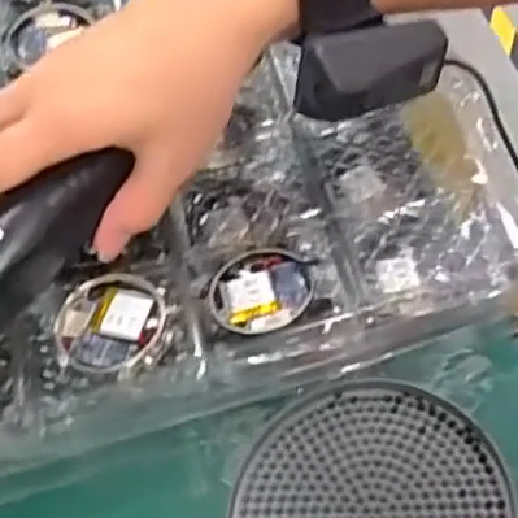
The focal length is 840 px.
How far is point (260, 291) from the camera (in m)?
0.359
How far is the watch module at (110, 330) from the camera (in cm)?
35.6
